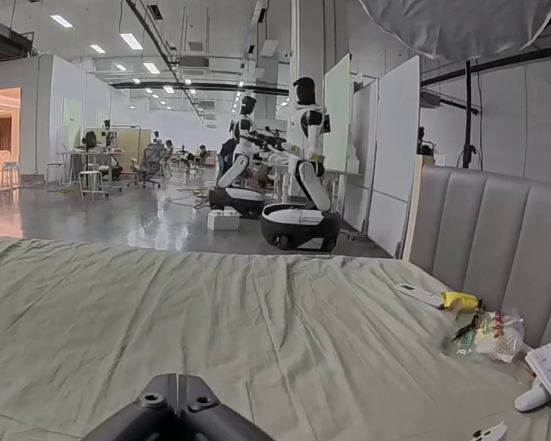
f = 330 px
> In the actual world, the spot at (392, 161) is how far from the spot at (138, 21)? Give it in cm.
638.1cm.
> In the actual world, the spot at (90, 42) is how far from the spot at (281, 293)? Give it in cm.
816.8cm.
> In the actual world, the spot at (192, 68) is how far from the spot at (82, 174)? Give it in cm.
392.3cm.
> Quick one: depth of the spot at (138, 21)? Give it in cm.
610.2cm.
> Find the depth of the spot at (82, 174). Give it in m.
4.838m.
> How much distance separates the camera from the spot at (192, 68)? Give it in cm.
715.2cm.
